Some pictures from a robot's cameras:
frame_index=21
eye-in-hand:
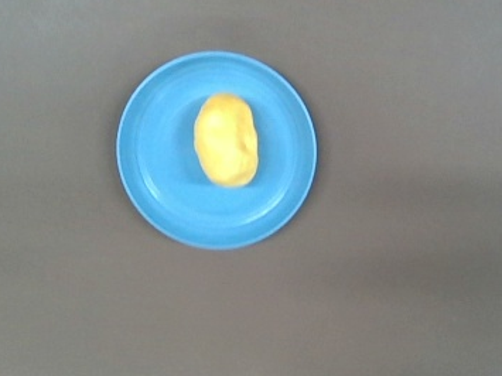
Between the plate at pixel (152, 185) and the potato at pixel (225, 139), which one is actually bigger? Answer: plate
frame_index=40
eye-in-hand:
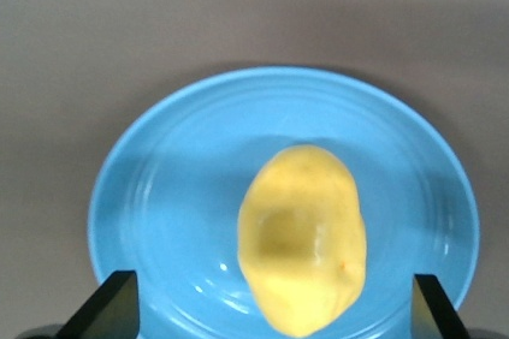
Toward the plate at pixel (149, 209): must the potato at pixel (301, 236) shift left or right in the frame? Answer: left
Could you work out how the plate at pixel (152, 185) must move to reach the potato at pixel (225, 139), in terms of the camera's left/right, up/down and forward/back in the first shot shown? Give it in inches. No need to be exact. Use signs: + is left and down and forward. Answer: (-3, -2, -2)
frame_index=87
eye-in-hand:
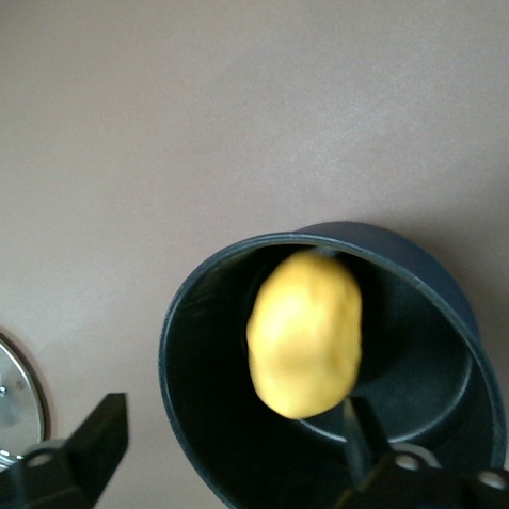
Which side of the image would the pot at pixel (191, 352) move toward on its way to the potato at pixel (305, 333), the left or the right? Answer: right
